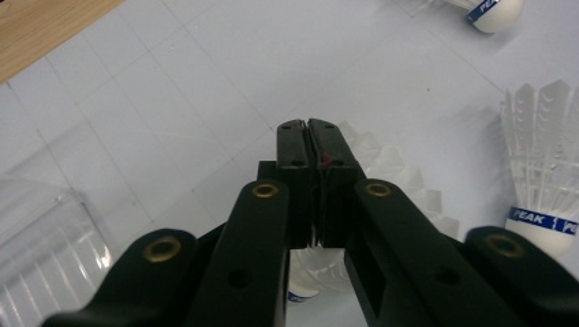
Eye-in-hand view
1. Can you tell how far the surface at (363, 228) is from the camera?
7.3 centimetres
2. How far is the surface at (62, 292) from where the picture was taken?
16.8 centimetres
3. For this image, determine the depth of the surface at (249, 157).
18.1 centimetres
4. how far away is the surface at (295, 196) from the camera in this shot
8.7 centimetres
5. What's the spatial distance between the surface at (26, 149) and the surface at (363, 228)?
22.9 centimetres
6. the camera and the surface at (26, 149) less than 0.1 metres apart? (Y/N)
N
